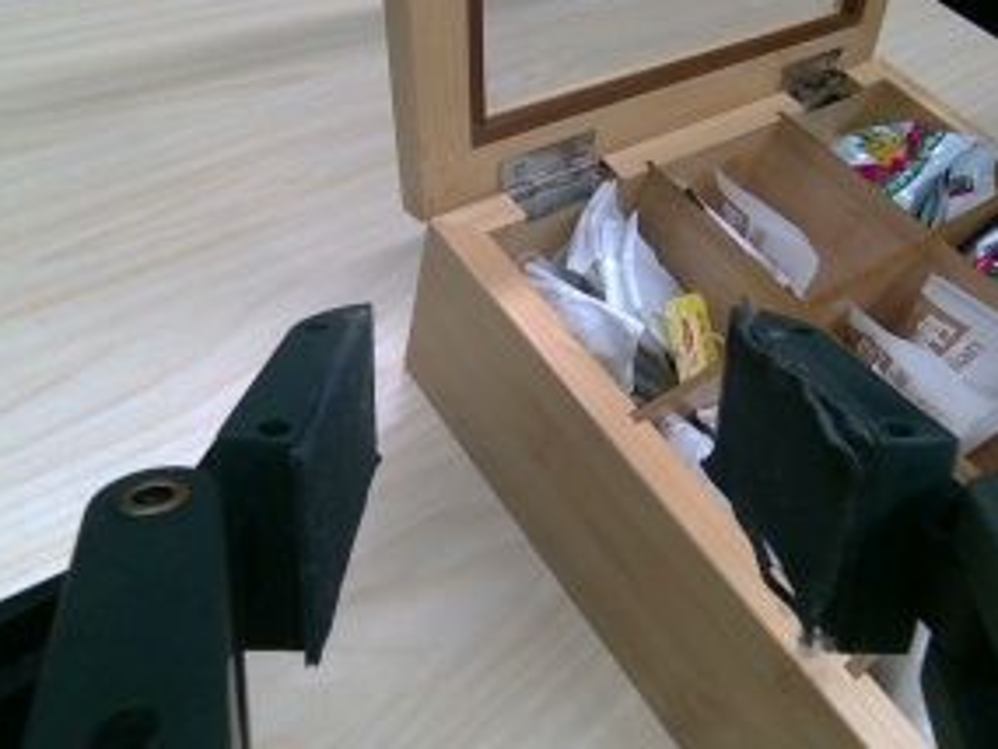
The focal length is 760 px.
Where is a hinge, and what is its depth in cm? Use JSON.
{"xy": [551, 176], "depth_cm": 23.7}
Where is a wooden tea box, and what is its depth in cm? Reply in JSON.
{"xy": [625, 61], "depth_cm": 24.6}
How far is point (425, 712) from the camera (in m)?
0.21
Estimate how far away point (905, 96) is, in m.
0.31
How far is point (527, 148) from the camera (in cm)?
22.8
